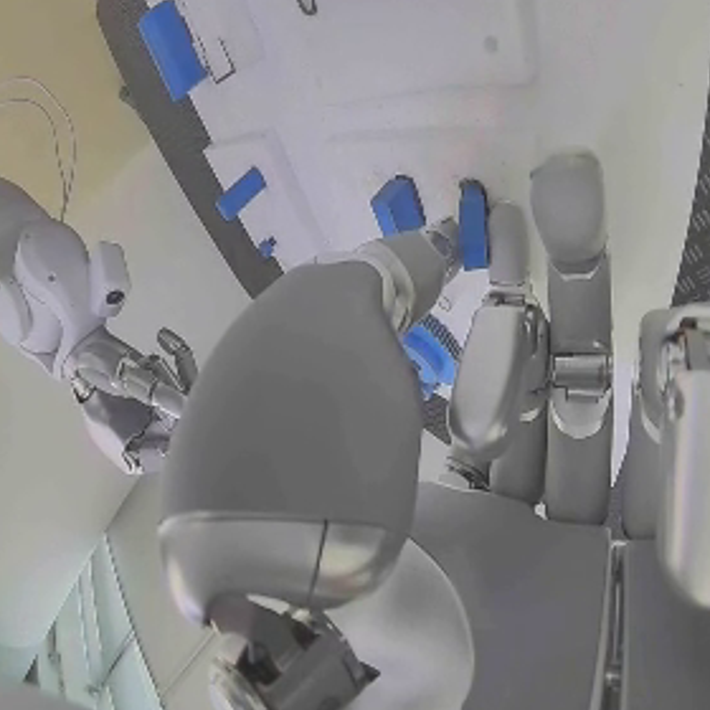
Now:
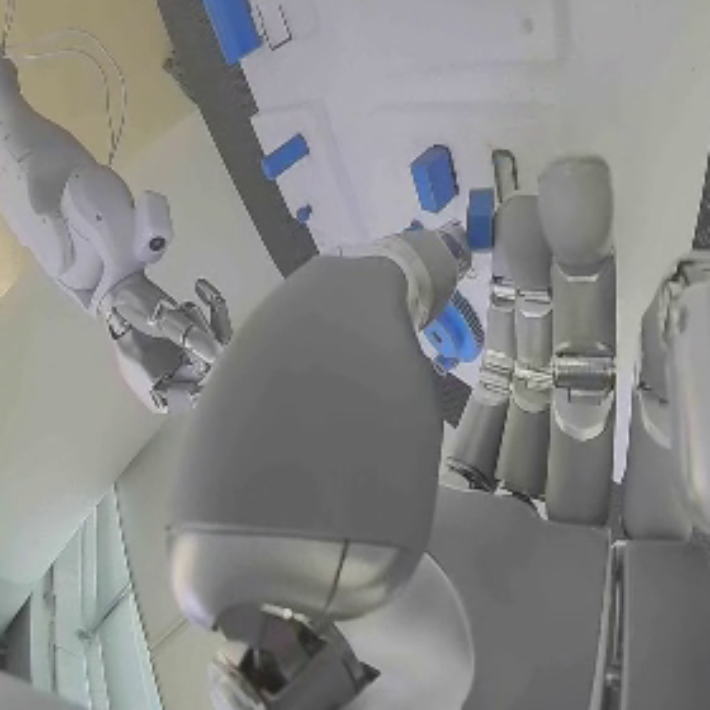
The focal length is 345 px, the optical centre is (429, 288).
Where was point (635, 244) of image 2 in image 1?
[619, 267]
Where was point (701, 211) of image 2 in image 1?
[689, 230]
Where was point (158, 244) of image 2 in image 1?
[116, 297]
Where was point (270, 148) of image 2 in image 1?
[227, 183]
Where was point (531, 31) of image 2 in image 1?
[496, 50]
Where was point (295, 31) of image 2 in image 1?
[238, 62]
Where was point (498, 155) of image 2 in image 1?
[465, 185]
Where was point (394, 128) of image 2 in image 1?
[351, 158]
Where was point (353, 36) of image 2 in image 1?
[300, 64]
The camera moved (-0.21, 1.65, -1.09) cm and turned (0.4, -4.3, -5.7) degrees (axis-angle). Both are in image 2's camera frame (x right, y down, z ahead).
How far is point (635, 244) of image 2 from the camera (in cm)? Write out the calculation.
Same point in image 1: (619, 267)
Lens distortion: too large to triangulate
Depth ≈ 12.6 cm
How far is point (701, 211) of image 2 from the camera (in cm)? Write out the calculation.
Same point in image 1: (689, 230)
Lens distortion: too large to triangulate
Depth ≈ 10.5 cm
